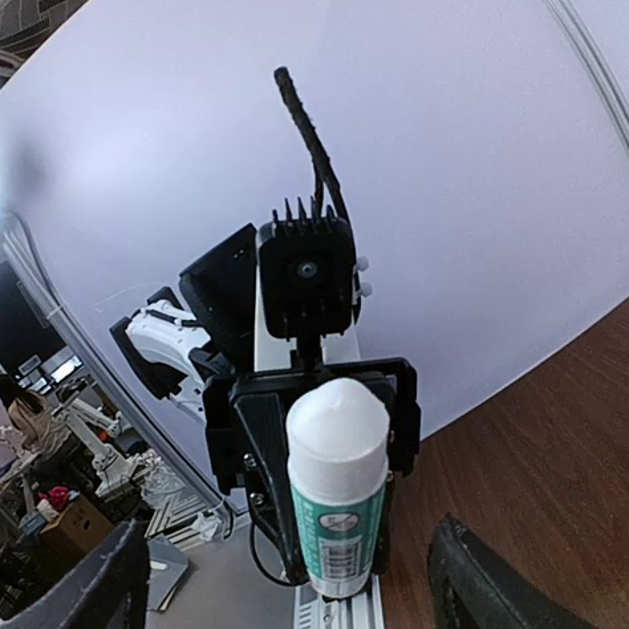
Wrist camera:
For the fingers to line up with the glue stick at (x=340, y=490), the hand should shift 0.010 metres right.
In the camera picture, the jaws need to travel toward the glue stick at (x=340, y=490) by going up.
